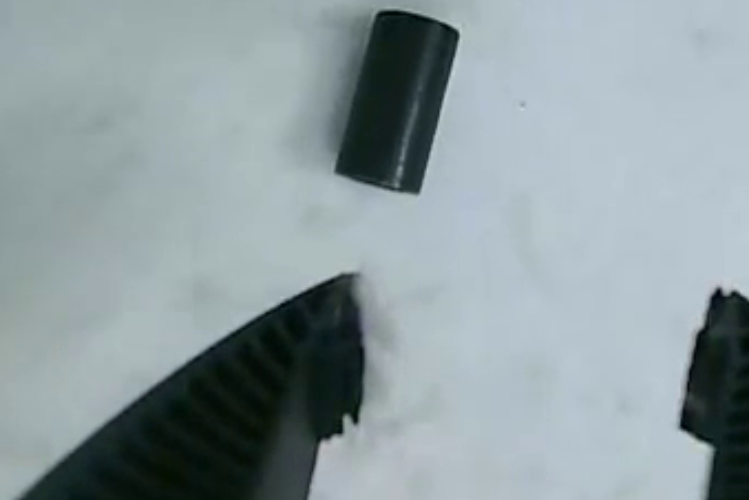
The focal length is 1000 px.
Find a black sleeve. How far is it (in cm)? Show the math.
Pixel: (398, 102)
Opposite edges: (376, 184), (419, 15)
Apparent size = √((419 - 376)² + (184 - 15)²) = 174 px
Real size ≈ 3.3 cm
Distance = focal length × real size / apparent size = 1000 × 3.3 / 174 = 19.0 cm
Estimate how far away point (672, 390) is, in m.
0.217
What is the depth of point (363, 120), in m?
0.187
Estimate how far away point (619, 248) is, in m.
0.215
